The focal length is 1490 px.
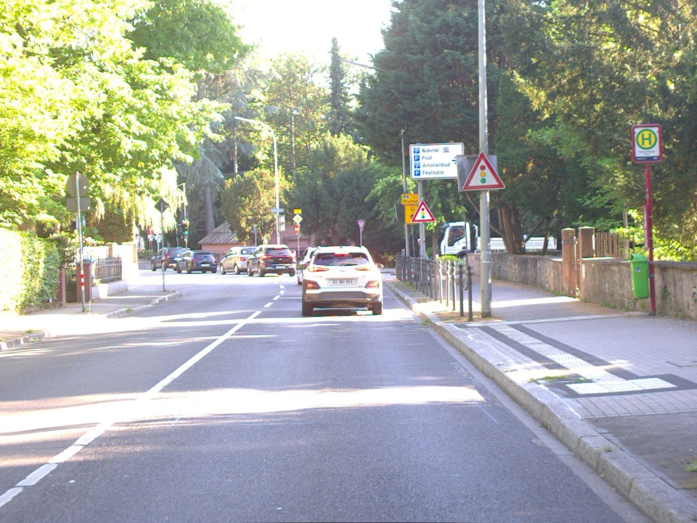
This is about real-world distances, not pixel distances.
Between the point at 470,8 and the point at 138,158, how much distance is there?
49.9ft

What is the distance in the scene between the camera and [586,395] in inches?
546

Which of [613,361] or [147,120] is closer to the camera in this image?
[613,361]

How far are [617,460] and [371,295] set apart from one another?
2291 centimetres

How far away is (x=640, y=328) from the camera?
22.8 m

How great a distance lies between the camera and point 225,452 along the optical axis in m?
11.6

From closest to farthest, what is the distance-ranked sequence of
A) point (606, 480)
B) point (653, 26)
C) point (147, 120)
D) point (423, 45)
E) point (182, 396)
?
1. point (606, 480)
2. point (182, 396)
3. point (653, 26)
4. point (147, 120)
5. point (423, 45)

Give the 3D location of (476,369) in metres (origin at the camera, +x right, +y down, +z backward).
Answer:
(1.68, 1.41, -19.54)

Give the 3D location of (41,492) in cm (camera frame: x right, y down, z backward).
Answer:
(-198, 148, -965)

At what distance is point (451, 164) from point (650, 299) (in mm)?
27523

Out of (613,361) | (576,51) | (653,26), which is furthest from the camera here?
(653,26)

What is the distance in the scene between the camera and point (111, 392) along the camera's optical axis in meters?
16.8

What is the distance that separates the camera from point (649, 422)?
474 inches

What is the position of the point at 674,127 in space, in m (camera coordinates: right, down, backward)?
(5.81, -2.38, -26.57)

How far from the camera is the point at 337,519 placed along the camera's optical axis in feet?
28.0

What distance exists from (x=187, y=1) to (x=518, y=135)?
39.9 ft

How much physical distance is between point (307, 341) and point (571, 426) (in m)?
13.1

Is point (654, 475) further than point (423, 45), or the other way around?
point (423, 45)

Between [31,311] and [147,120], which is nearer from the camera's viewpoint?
[31,311]

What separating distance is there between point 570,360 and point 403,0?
4520cm

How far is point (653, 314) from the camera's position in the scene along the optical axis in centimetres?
2607

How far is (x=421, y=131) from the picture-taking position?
6062 cm

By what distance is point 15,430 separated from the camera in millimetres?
13419
